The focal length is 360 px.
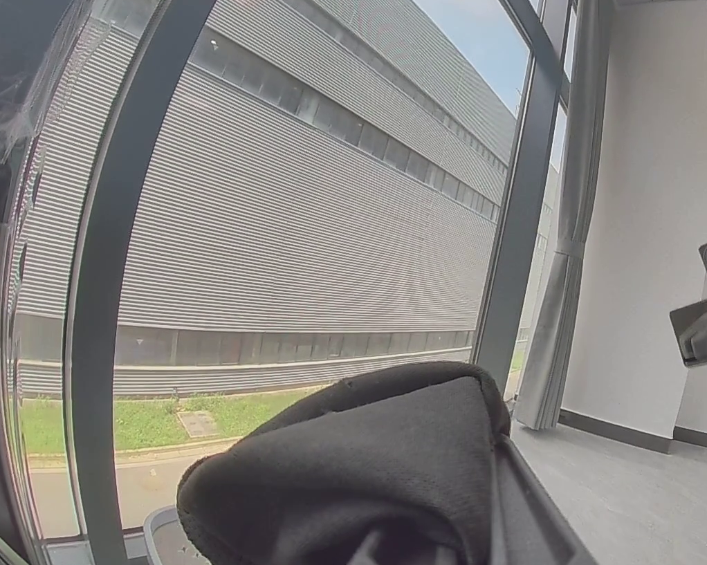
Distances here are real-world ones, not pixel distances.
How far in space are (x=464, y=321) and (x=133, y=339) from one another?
117.3cm

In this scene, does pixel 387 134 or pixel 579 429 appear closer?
pixel 387 134

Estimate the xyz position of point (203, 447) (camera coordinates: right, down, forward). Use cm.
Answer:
(-36.1, 37.6, 81.4)

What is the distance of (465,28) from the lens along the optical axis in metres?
1.100

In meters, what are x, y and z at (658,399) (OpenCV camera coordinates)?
(1.482, 0.650, 1.355)

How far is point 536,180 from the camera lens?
1441mm

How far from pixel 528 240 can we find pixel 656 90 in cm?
134.4

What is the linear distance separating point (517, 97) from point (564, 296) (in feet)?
3.289

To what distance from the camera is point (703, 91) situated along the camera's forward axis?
1.225 m

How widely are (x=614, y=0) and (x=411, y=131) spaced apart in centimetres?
216.5

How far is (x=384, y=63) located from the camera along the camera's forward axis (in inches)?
36.88

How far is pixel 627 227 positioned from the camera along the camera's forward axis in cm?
153.2

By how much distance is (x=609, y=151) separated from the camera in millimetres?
1614

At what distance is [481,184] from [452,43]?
0.563m

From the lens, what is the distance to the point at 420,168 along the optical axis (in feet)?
3.693

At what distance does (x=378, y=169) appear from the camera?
3.336 feet

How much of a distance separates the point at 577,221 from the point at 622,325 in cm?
61.5

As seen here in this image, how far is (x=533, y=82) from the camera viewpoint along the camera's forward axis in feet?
4.633

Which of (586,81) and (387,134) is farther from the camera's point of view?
(586,81)

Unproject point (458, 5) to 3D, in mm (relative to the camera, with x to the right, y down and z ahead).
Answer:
(320, -1005, 1044)
